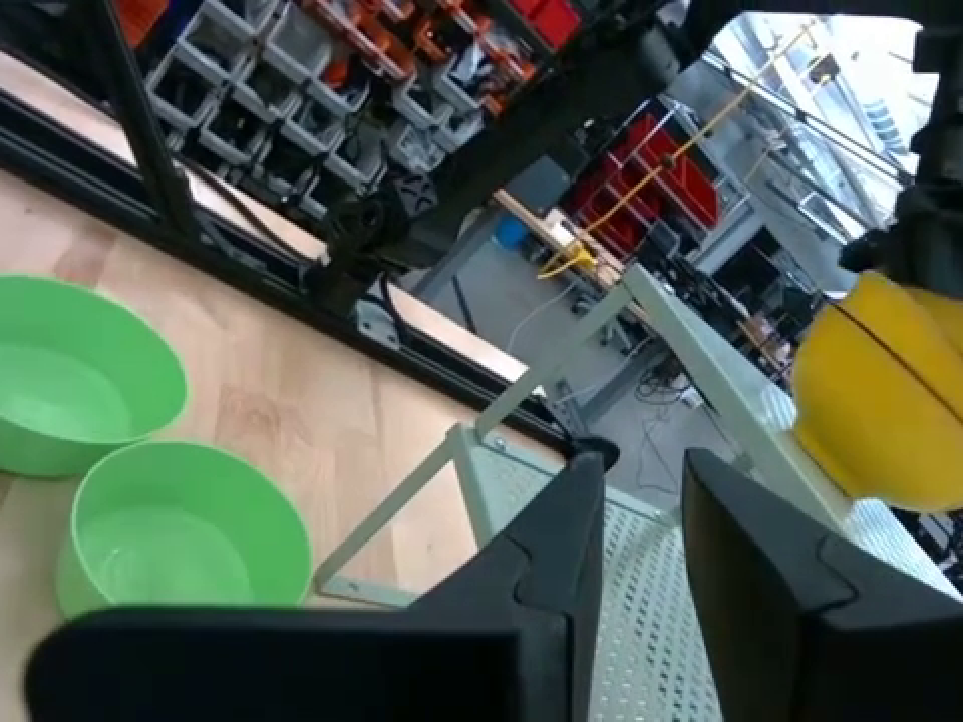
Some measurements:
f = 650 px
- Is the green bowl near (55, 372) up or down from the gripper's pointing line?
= down
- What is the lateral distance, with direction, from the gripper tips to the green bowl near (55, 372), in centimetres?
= 32 to the left
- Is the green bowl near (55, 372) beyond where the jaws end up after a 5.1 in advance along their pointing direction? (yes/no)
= Yes.
